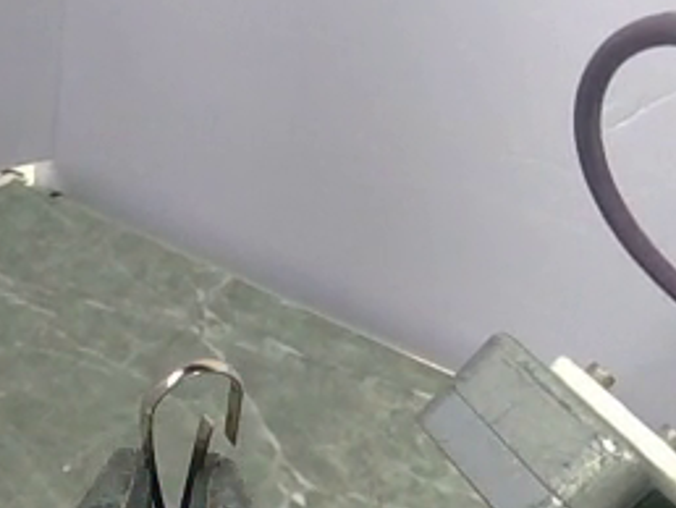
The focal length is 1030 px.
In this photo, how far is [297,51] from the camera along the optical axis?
78.2 centimetres

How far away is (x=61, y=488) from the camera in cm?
54.4

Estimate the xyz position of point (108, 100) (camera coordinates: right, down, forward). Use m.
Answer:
(-0.196, -0.130, 0.875)

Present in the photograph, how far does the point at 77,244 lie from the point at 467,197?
29.8 centimetres

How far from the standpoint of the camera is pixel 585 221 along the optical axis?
728 mm

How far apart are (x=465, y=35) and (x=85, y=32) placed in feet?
1.08

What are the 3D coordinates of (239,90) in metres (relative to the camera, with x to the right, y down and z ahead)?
(-0.078, -0.126, 0.814)

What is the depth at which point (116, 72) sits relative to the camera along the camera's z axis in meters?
0.86

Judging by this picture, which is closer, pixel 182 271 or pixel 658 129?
pixel 658 129

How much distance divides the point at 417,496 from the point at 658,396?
0.744ft

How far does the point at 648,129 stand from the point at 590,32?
0.07 meters

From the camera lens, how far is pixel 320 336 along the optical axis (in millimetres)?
750

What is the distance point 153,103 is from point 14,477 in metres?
0.40

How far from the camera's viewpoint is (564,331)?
2.492ft

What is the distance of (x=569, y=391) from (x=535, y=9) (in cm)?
55.9

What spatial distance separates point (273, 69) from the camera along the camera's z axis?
0.80 m

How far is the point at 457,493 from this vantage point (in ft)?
2.04

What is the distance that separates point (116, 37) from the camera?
0.85 meters

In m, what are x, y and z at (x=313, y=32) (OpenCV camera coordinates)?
(-0.020, -0.160, 0.772)
